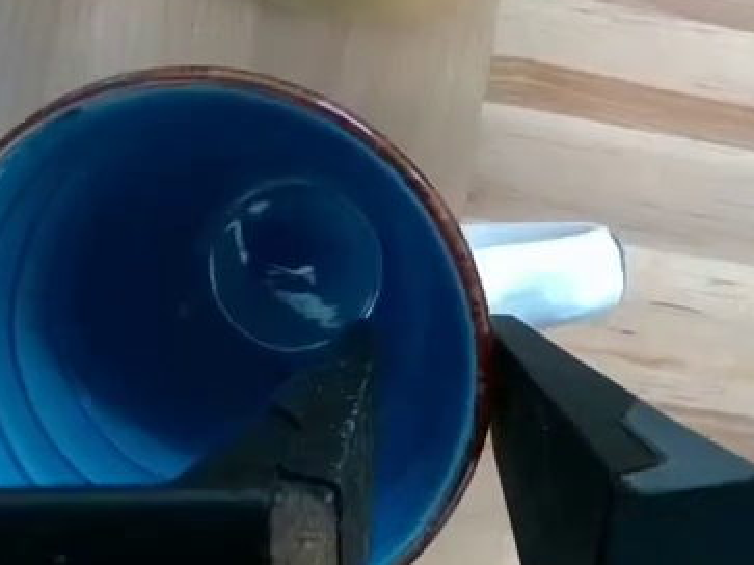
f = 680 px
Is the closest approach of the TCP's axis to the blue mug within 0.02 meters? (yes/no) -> No
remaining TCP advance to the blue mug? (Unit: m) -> 0.04 meters
